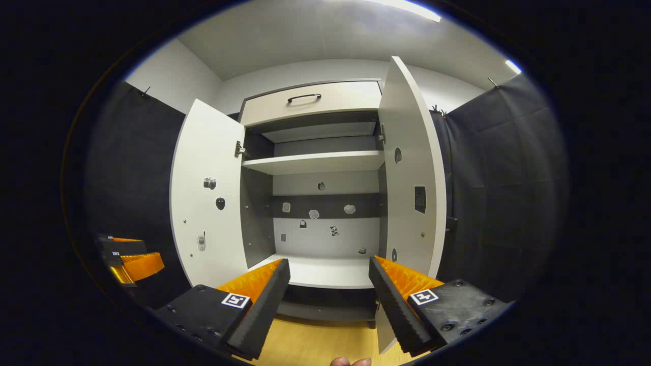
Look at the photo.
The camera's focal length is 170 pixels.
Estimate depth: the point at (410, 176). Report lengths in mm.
126 mm.
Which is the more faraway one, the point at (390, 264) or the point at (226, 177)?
The point at (226, 177).
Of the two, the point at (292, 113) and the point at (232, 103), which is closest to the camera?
The point at (292, 113).
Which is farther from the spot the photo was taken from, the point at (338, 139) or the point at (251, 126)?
The point at (338, 139).
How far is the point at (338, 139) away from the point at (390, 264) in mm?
346 mm.
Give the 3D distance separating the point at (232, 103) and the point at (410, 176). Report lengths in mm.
965 mm.
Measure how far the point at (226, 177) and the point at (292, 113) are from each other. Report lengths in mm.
159 mm.
